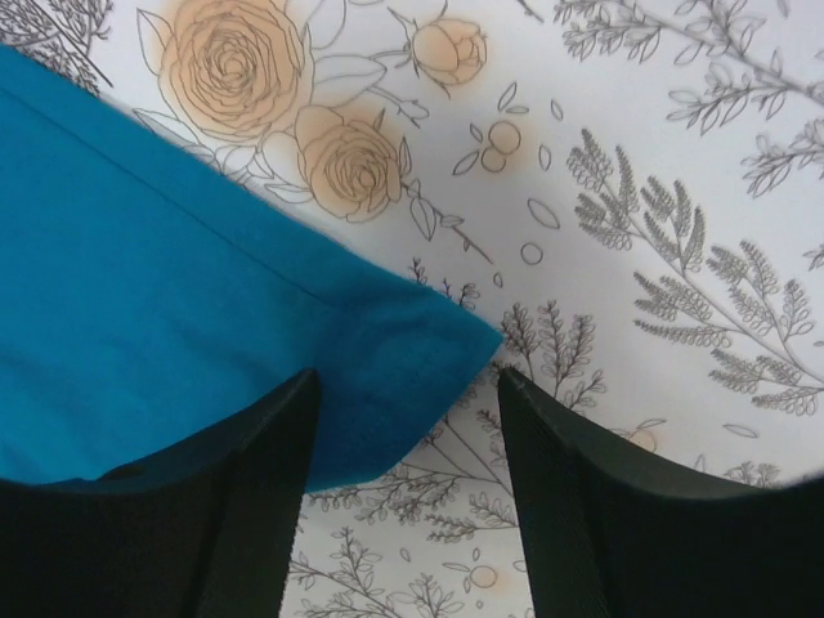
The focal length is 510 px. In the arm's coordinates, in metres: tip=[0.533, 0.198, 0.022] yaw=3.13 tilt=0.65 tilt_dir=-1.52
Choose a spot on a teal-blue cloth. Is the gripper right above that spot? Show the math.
Teal-blue cloth: pixel (164, 296)
Where the gripper would land: (408, 376)
Offset right in the image ≈ -0.073 m
Offset up in the image ≈ 0.024 m
Image right, in the arm's axes = (cos(yaw), sin(yaw)) = (cos(3.13), sin(3.13)) = (-1.000, 0.012)
Image up, in the arm's axes = (-sin(yaw), cos(yaw)) = (-0.012, -1.000)
Move = offset right * image right + offset up * image up = -0.073 * (-1.000, 0.012) + 0.024 * (-0.012, -1.000) = (0.073, -0.025) m
New position = tip + move = (0.533, 0.198) + (0.073, -0.025) = (0.606, 0.173) m
Distance to move = sqrt(0.073^2 + (-0.025)^2) = 0.077 m
Lined up (within 0.02 m)? 0.077 >= 0.02, so no
